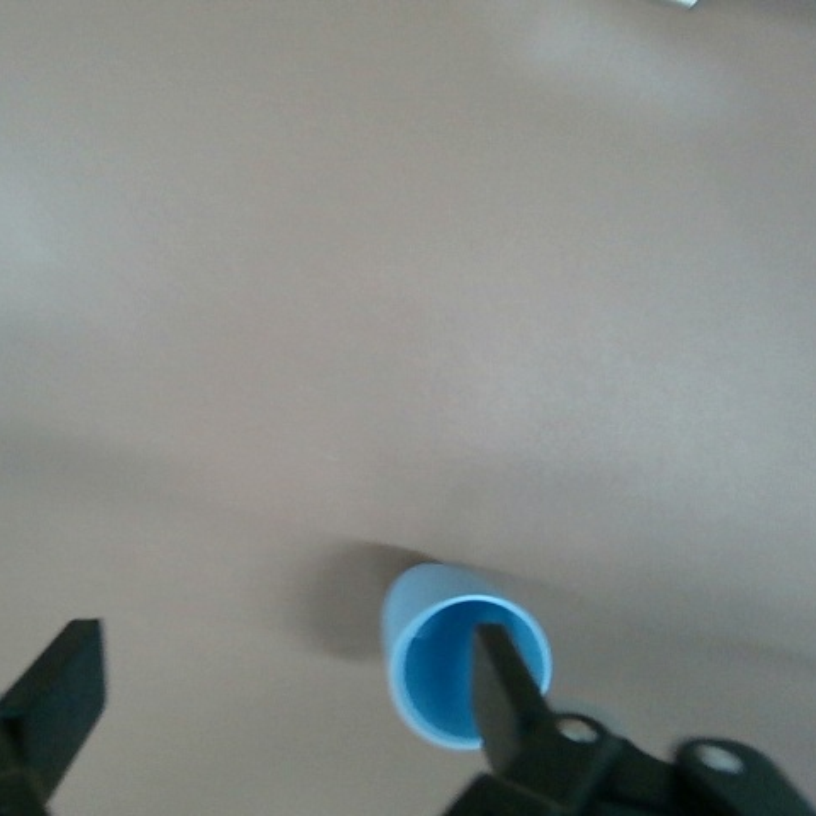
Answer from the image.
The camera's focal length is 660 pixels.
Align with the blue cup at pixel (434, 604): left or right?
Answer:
That's right.
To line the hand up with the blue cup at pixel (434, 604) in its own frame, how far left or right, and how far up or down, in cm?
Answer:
It's 6.2 centimetres right and 4.3 centimetres down in the gripper's frame.
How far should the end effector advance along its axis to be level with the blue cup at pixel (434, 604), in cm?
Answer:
Approx. 15.3 centimetres.
